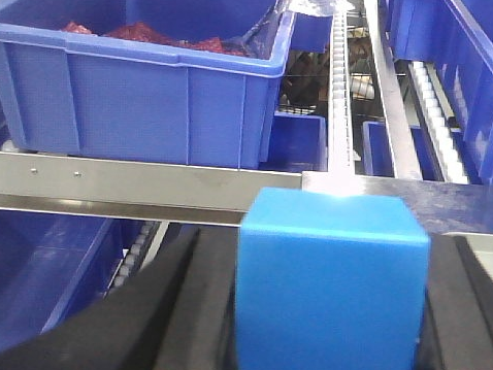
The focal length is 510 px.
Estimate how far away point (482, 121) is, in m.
0.720
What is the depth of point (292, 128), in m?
1.431
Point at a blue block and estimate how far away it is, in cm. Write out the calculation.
Location: (332, 268)
Opposite edges: (236, 294), (422, 308)
Size in pixels = √((422 - 236)² + (308 - 294)²) = 187 px
True size ≈ 3.4 cm
Distance = focal length × true size / size in pixels = 510 × 3.4 / 187 = 9.3 cm
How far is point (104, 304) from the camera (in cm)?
8.6
